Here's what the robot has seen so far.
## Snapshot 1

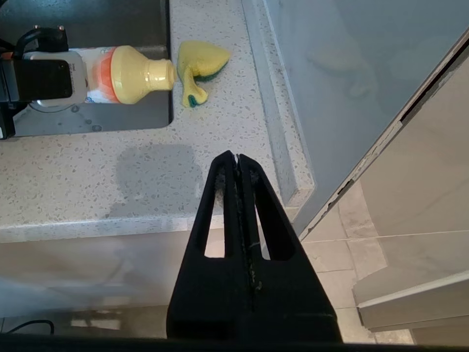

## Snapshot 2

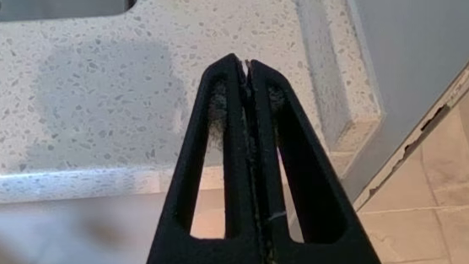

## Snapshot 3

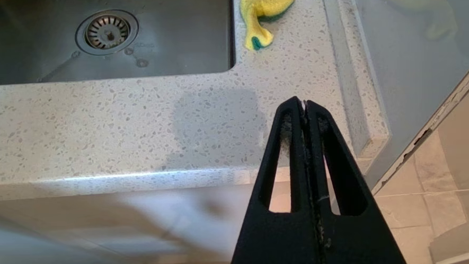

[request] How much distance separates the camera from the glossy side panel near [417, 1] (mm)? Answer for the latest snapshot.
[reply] 185 mm.
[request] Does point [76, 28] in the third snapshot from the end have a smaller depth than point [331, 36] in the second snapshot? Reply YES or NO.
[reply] NO.
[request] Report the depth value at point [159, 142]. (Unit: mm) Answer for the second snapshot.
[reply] 283 mm.
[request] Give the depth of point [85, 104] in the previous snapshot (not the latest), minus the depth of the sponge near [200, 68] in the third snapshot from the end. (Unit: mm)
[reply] -44 mm.
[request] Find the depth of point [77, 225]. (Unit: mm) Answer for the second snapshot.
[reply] 367 mm.
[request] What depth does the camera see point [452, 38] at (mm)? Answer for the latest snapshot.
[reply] 157 mm.
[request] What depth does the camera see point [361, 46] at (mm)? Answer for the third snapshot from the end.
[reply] 181 mm.
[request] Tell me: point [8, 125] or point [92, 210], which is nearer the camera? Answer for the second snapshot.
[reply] Point [8, 125].
